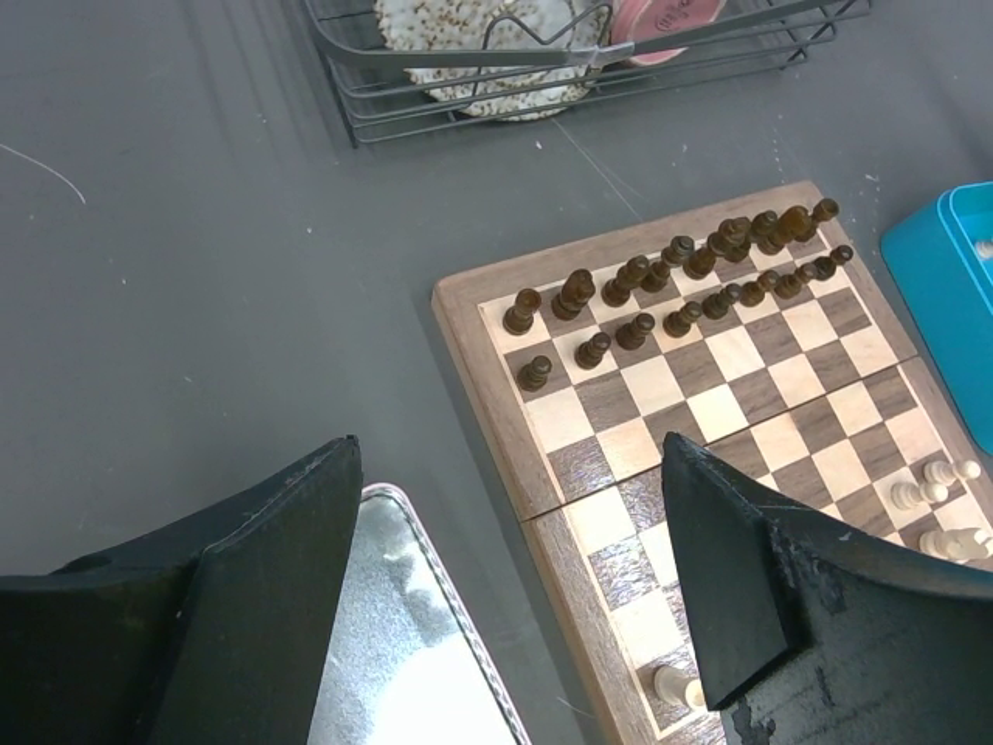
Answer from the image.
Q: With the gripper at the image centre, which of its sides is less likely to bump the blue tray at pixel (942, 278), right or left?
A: left
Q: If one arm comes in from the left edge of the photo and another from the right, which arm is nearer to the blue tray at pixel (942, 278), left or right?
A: right
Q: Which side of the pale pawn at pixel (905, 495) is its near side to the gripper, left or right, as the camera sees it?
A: left
